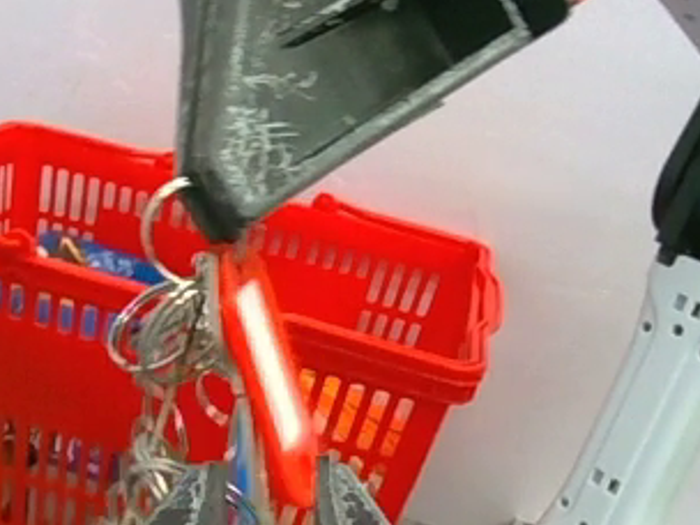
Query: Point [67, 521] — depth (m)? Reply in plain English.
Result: Point [67, 521] appears at a camera distance of 0.683 m.
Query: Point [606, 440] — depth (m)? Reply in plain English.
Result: Point [606, 440] appears at a camera distance of 0.553 m.
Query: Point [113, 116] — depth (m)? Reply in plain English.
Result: Point [113, 116] appears at a camera distance of 0.945 m.
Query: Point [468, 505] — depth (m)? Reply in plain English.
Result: Point [468, 505] appears at a camera distance of 0.931 m.
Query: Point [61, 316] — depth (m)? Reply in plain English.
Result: Point [61, 316] appears at a camera distance of 0.625 m.
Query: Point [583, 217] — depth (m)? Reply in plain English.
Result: Point [583, 217] appears at a camera distance of 0.846 m.
